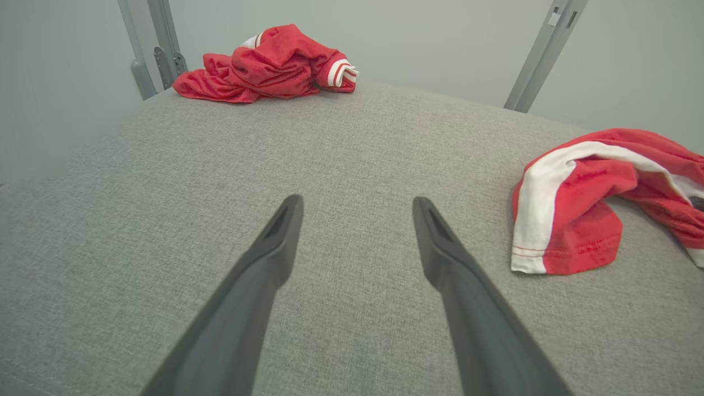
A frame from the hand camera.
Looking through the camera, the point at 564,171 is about 21.0 centimetres away.
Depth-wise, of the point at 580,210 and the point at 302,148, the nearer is the point at 580,210.
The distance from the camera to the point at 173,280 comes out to 17.4 centimetres.
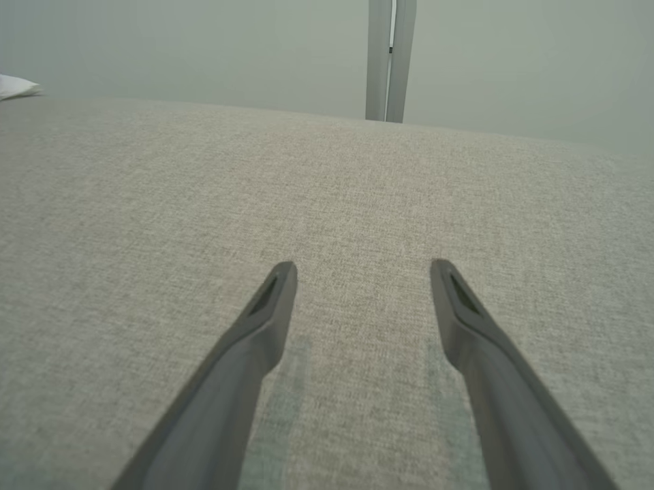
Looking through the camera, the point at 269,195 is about 19.5 centimetres away.
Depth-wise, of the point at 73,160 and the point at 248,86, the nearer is the point at 73,160.
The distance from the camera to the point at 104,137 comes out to 26.9 centimetres.
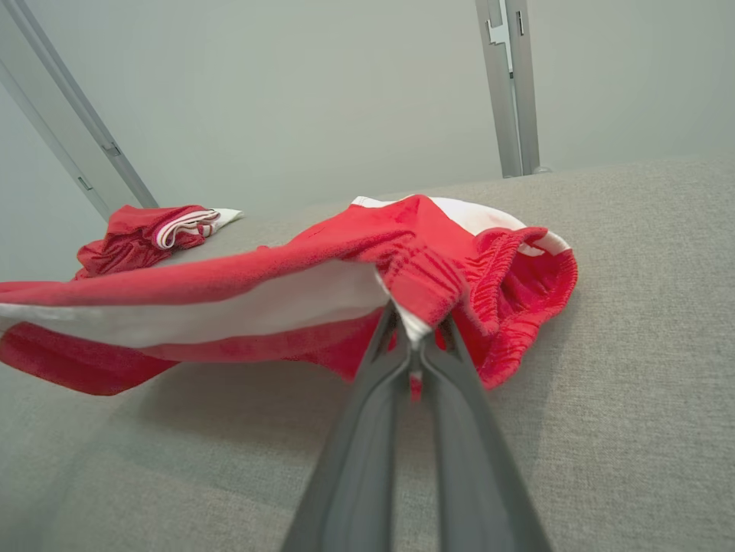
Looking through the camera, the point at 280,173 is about 91.0 centimetres away.
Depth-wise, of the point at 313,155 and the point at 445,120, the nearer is the point at 445,120.
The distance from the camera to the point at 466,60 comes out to 62.6 centimetres.
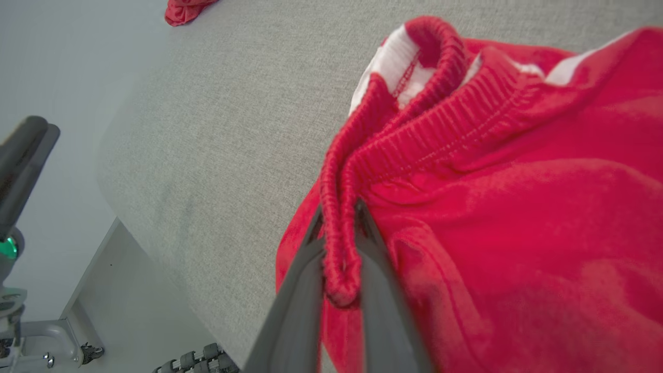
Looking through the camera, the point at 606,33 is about 11.6 centimetres away.
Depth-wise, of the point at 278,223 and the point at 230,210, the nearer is the point at 278,223.
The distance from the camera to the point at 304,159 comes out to 17.4 centimetres.
